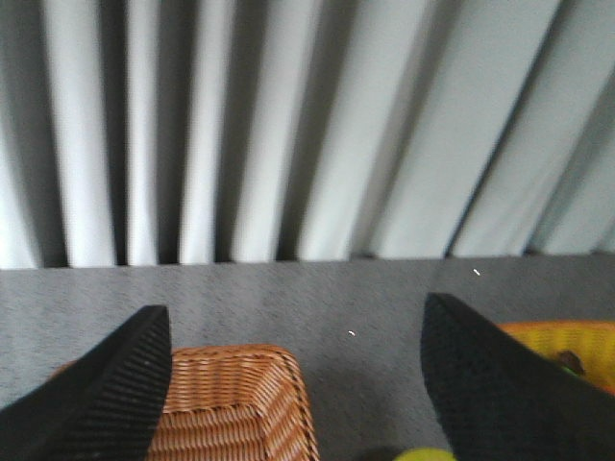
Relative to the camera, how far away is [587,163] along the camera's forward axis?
761 mm

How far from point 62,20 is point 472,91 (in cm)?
47.6

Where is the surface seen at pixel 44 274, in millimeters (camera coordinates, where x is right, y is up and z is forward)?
(-355, -87, 640)

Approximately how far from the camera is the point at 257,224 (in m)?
0.674

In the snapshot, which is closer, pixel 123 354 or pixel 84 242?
pixel 123 354

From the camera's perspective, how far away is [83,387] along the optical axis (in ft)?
0.244

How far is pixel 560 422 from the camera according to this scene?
64 mm

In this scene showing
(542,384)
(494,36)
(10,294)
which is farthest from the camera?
(10,294)

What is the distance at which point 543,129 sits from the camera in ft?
2.163

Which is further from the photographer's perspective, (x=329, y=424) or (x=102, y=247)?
(x=102, y=247)

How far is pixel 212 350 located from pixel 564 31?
558 mm

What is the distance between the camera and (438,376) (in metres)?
0.103

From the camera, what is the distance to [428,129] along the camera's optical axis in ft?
2.098

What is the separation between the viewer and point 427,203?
0.704 metres

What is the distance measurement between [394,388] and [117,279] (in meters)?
0.394

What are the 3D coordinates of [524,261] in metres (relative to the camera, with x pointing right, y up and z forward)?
(0.373, -0.090, 0.819)

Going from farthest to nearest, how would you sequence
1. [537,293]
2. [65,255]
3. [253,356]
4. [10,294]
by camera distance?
1. [537,293]
2. [65,255]
3. [10,294]
4. [253,356]

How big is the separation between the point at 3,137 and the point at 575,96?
709mm

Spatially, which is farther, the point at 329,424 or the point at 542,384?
the point at 329,424

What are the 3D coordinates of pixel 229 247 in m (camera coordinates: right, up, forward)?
(-0.119, -0.057, 0.712)

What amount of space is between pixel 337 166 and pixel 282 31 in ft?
0.631

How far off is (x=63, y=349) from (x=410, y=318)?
0.448m

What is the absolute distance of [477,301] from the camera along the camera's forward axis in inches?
28.28
